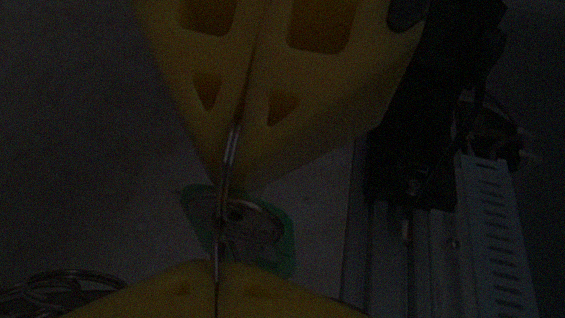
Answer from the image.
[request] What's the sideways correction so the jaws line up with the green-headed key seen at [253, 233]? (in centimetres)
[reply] 0.6 centimeters right
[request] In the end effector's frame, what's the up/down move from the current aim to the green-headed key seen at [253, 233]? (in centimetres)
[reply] 0.9 centimeters up
